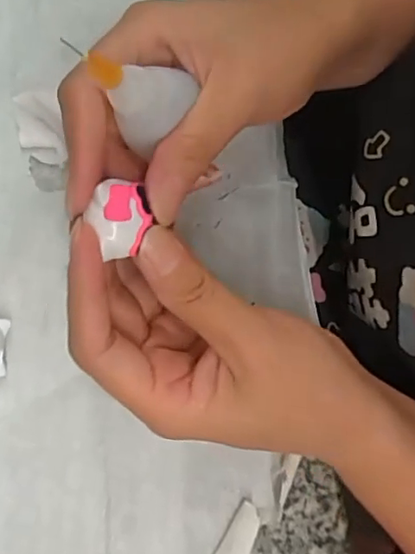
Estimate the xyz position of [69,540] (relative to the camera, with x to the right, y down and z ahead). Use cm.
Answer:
(-6.0, 11.0, 24.5)

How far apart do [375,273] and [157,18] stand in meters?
0.150

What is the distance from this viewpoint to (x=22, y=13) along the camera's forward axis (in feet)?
0.805

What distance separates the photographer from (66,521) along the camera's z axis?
24.5cm

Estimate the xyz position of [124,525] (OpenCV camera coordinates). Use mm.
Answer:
(-38, 104, 251)

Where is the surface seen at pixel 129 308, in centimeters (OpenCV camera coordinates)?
(-2.8, 1.0, 19.5)

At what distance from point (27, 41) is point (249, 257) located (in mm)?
152

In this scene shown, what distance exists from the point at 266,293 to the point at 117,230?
113 mm

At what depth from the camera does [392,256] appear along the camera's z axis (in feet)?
0.822

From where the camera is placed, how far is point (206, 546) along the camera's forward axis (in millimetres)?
257

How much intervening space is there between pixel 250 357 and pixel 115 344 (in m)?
0.043

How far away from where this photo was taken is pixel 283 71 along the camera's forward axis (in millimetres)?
181

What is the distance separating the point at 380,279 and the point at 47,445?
0.163m

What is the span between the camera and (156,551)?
0.253m

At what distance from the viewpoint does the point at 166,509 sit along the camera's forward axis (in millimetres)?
255

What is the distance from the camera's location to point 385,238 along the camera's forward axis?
0.840 feet

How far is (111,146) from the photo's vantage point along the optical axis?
0.183m
